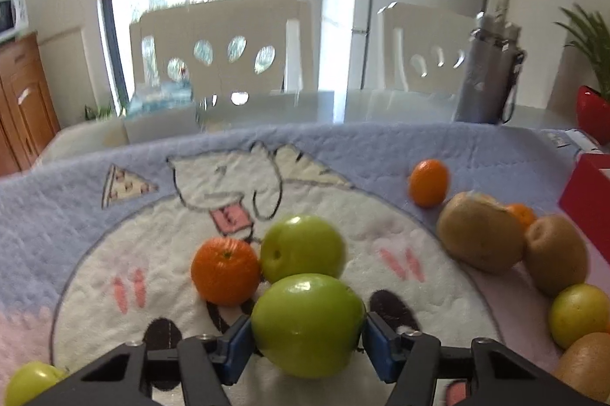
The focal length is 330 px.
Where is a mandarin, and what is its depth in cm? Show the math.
Location: (225, 270)
Endpoints: (225, 236), (225, 307)
Size in the image = 307 - 236 = 71 px
Physical size ~ 4.1 cm
Depth = focal length * physical size / size in the image = 330 * 4.1 / 71 = 19.1 cm
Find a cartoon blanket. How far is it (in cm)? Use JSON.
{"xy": [89, 217], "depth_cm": 23.0}
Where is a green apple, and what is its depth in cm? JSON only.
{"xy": [308, 324], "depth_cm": 11.9}
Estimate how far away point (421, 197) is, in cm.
25.2
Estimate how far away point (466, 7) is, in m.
0.867
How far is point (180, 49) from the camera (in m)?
0.516
